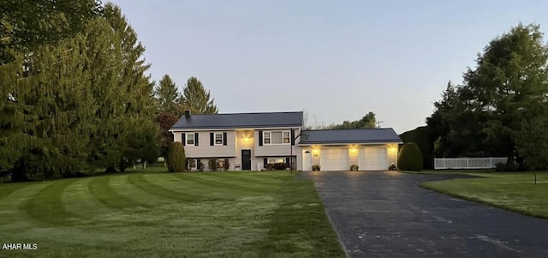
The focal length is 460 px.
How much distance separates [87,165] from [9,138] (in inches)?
362

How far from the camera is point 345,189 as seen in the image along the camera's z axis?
61.6ft

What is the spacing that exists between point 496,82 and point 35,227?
3760 cm

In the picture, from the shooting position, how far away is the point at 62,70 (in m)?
29.7

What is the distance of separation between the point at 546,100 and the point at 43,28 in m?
40.1

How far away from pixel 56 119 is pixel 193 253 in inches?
999

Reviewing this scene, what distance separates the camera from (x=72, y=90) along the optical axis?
98.0ft

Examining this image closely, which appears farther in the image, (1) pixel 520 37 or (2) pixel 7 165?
(1) pixel 520 37

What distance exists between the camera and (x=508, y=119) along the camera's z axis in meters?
37.4

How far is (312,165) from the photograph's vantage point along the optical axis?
3872 centimetres

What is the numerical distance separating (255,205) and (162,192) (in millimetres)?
6405

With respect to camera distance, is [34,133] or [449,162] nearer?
[34,133]

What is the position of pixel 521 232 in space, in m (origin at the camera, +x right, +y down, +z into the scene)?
(4.64, 1.94, 8.53)

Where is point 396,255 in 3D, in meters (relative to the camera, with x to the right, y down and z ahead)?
(1.76, 1.81, 6.52)

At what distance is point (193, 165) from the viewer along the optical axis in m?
39.2

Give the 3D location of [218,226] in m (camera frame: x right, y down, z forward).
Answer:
(-1.15, 2.04, 9.53)

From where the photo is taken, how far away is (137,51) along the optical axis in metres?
43.7

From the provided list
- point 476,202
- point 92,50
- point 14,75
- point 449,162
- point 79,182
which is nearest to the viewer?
point 476,202

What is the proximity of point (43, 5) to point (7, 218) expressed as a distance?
740 centimetres

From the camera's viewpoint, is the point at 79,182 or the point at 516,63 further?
the point at 516,63

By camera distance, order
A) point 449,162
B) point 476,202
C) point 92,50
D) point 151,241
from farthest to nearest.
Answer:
point 449,162 → point 92,50 → point 476,202 → point 151,241

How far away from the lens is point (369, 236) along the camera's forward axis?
8.17 m

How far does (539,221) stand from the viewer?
9.96 meters
